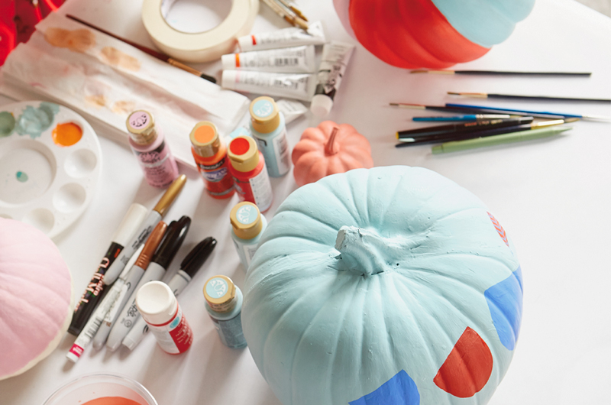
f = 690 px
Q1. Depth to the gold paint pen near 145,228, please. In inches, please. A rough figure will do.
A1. Somewhere near 25 in.

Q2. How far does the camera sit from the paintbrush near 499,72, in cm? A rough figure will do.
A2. 71 cm or so.

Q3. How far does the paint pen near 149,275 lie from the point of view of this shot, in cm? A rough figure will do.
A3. Roughly 63 cm from the viewpoint.

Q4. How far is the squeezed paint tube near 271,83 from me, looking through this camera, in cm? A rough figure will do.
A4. About 71 cm from the camera.

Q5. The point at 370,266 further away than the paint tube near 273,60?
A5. no

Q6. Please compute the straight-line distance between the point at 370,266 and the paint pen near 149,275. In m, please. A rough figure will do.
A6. Looks like 0.24 m.

